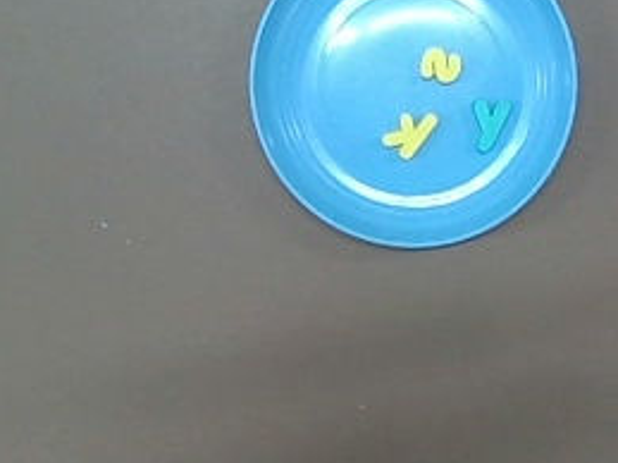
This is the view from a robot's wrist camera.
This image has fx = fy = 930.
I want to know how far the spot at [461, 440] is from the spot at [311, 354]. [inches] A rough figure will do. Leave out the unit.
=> 5
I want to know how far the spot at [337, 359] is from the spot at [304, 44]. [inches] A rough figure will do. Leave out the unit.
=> 8
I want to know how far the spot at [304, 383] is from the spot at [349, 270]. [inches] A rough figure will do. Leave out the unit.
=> 3
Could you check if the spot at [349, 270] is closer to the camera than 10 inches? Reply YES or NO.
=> NO
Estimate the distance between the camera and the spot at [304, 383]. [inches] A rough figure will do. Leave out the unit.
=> 24
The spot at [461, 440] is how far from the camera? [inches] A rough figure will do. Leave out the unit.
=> 24
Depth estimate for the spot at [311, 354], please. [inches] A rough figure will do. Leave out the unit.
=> 24
